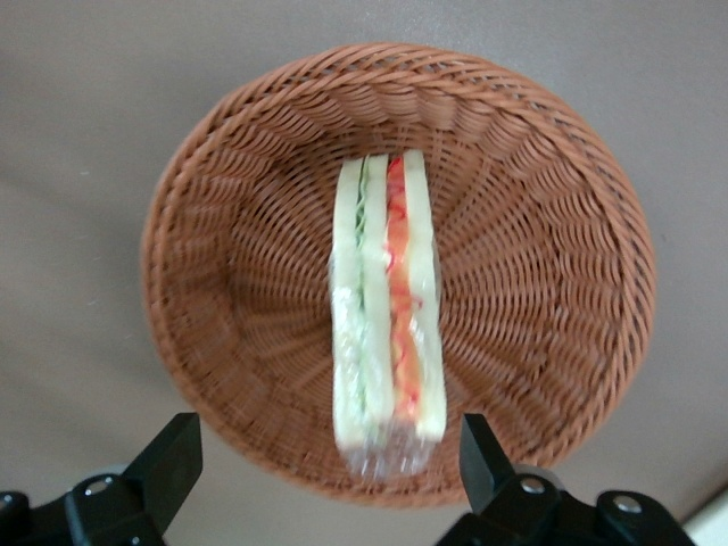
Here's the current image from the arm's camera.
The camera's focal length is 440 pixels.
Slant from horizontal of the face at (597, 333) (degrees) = 60
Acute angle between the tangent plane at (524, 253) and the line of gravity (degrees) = 88
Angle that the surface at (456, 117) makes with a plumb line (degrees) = 26
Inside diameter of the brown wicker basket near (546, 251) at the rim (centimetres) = 27
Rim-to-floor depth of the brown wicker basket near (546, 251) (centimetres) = 5
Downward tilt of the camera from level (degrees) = 68
